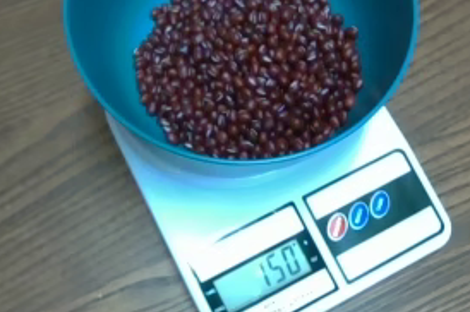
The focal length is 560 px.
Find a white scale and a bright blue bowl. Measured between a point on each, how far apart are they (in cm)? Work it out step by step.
White scale: pixel (306, 251), depth ≈ 31.8 cm
Bright blue bowl: pixel (241, 16), depth ≈ 31.8 cm
Offset in the image plane ≈ 13.9 cm
Depth offset = 31.8 − 31.8 = 0.0 cm
Distance = √(offset in the image plane² + depth offset²) = √(13.9² + 0.0²) = 13.9 cm
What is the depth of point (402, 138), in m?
0.337
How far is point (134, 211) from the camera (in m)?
0.339
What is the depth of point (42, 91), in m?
0.360
